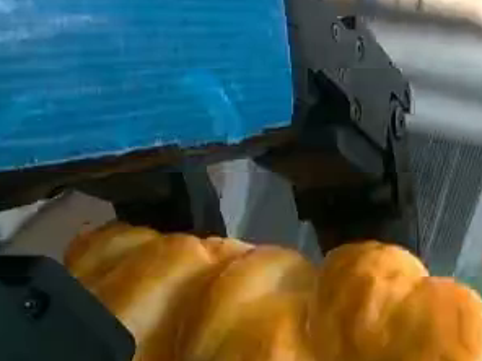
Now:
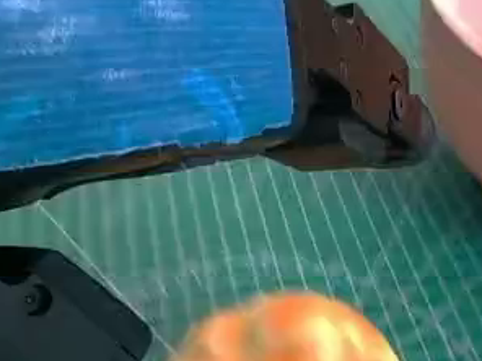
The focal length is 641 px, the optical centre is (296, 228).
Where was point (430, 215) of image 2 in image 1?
out of view
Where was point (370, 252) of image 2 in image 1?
out of view
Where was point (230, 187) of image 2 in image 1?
out of view
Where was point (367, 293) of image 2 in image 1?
out of view
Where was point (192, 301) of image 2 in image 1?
out of view
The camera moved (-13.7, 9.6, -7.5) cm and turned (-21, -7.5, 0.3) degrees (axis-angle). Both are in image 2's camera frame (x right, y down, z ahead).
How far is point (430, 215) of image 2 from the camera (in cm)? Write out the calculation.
In image 1: out of view, so can't triangulate
Depth: about 29.8 cm
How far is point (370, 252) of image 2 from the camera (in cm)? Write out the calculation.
In image 1: out of view, so can't triangulate
Depth: about 28.0 cm
